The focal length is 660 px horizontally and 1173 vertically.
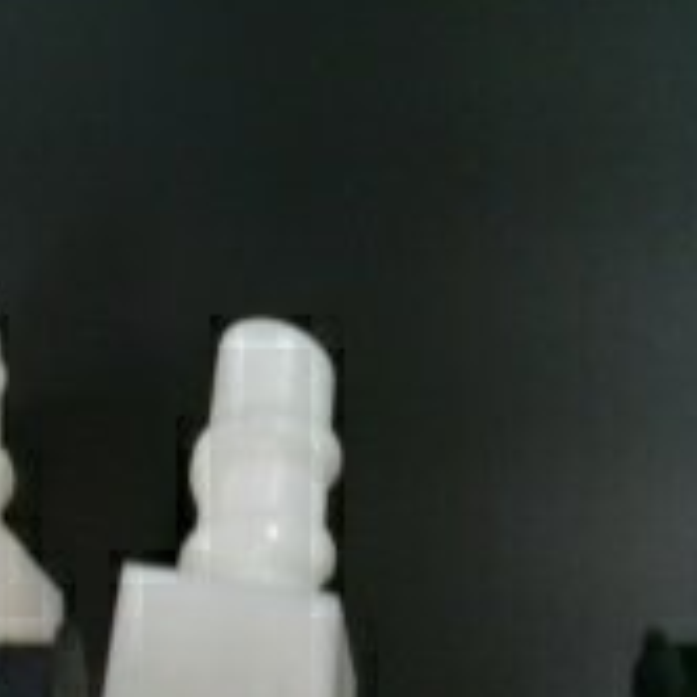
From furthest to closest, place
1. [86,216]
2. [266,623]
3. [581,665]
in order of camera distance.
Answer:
[86,216], [581,665], [266,623]

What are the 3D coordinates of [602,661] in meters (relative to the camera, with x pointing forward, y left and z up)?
(0.112, -0.042, -0.029)

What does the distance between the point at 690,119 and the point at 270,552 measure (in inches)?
4.13

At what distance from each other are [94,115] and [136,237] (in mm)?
21

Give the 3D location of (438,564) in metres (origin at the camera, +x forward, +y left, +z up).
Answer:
(0.116, -0.016, -0.021)

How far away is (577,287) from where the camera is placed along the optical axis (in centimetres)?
12.9

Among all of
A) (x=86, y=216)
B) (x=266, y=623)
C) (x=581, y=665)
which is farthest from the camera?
(x=86, y=216)

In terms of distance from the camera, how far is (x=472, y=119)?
0.139 m

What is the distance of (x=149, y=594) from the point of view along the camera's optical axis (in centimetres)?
7.7

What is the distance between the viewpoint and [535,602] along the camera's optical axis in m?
0.114

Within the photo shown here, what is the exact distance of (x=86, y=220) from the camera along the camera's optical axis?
136mm

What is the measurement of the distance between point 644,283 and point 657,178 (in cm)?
1.4

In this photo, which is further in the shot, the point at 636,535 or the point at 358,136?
the point at 358,136

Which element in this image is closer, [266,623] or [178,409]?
[266,623]

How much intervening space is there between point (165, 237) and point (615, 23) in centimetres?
9.8

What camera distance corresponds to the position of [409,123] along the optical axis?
139mm

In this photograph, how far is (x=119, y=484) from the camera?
0.121 meters

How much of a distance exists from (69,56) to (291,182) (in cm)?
5.5

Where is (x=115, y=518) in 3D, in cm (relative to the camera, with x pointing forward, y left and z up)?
(11.9, 4.2, -1.7)

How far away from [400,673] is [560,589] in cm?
2.8

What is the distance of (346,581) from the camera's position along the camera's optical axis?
116mm

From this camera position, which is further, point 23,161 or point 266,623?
point 23,161

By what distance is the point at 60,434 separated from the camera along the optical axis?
4.87 inches
